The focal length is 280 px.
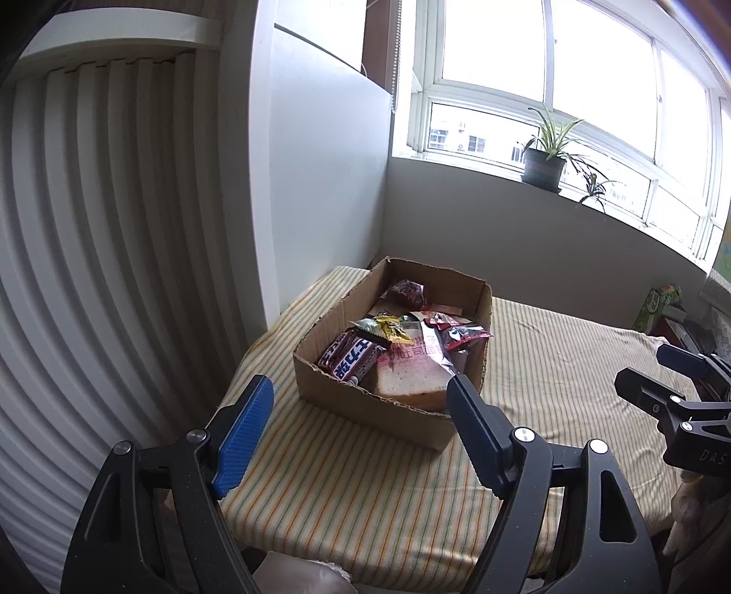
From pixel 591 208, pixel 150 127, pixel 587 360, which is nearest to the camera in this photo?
pixel 150 127

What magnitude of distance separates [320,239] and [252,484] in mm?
372

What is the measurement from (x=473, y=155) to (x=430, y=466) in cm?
158.9

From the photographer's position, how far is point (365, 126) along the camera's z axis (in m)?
0.530

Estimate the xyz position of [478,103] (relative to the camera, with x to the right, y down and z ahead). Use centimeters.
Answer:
(63.1, -106.2, 112.2)

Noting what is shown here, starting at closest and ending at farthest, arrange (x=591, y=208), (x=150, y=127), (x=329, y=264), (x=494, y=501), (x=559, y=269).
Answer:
(x=494, y=501) → (x=150, y=127) → (x=329, y=264) → (x=591, y=208) → (x=559, y=269)

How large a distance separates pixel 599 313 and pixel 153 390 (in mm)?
1295

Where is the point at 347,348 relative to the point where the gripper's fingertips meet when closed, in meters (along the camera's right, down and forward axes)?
(-0.013, 0.012, 0.160)

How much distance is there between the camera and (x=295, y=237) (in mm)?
371

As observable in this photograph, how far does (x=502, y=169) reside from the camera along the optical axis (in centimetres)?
124.7

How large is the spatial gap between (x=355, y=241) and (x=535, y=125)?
4.427ft

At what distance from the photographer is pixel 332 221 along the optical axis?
1.613 feet

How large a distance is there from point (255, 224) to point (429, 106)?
146.0cm

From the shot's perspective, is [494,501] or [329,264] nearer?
[494,501]

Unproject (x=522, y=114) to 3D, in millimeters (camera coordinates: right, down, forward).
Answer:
(875, -1016, 1074)

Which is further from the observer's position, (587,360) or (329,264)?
(329,264)

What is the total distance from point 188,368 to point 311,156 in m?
0.368

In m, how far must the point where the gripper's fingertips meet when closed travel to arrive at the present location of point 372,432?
0.147

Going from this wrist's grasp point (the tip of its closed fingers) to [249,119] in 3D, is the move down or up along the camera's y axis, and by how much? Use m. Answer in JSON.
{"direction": "up", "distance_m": 0.202}

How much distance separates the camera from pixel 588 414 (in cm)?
25.1

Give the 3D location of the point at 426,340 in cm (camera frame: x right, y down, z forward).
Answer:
(7.1, 4.0, 29.5)

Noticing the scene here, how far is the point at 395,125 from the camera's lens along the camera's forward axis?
734 millimetres

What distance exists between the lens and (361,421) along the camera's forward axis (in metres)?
0.247

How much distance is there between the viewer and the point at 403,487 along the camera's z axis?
0.200m

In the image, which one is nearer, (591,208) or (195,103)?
(195,103)

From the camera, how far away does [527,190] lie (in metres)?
0.691

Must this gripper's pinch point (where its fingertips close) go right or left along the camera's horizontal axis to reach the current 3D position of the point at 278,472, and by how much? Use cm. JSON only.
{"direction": "left", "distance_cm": 7.1}
